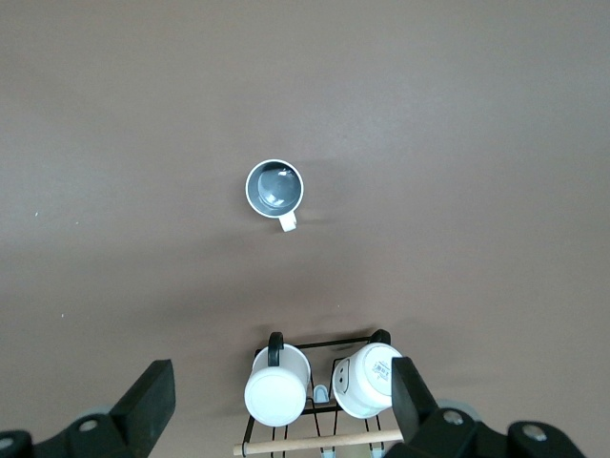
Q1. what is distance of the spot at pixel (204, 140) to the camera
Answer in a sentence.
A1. The spot at pixel (204, 140) has a depth from the camera of 60.8 cm.

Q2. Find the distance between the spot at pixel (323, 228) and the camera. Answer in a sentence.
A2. The distance from the camera to the spot at pixel (323, 228) is 62.7 cm.

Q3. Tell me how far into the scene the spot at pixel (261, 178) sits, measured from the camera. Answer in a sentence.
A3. Along the camera's viewing axis, the spot at pixel (261, 178) is 59.1 cm out.

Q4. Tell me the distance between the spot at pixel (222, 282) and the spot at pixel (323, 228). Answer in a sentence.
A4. Taking depth into account, the spot at pixel (222, 282) and the spot at pixel (323, 228) are 20.0 cm apart.

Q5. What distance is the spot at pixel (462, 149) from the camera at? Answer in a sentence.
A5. From the lens, the spot at pixel (462, 149) is about 60.0 cm away.

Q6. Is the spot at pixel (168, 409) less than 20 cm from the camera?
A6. Yep

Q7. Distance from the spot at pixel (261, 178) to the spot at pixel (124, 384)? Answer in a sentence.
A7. The spot at pixel (124, 384) and the spot at pixel (261, 178) are 46.1 cm apart.

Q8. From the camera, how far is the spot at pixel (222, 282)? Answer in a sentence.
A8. The camera sees the spot at pixel (222, 282) at a depth of 64.5 cm.

